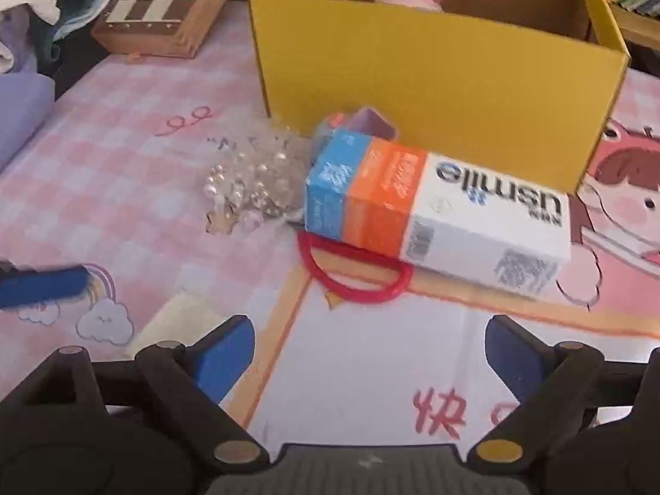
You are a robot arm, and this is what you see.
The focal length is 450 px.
**Is the carton at (420, 207) under 3.5 cm across? Yes or no?**
no

**With the carton at (420, 207) as the fixed target, is the yellow cardboard box at (500, 83) moved down or up in the image?**
down

**For horizontal centring in the photo, must the yellow cardboard box at (500, 83) travel left or right?**
left

